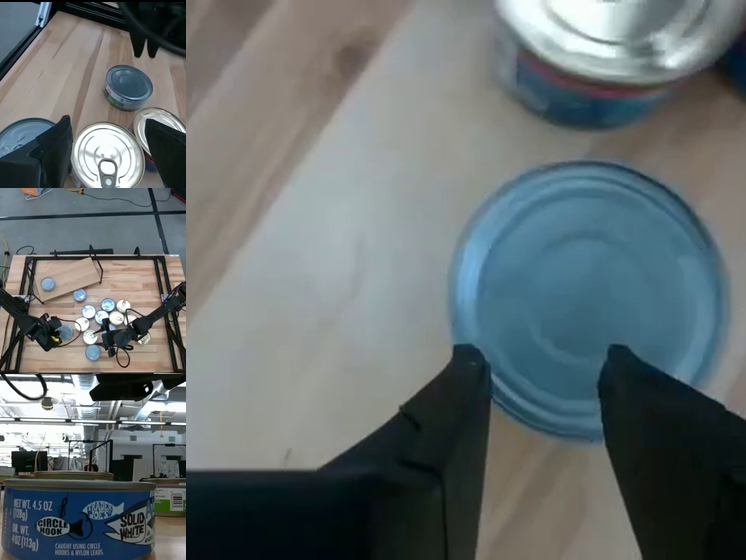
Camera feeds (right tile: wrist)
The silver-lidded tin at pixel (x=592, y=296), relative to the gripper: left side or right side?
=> right
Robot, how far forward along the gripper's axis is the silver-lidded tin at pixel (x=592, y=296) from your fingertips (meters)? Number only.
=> 0.048
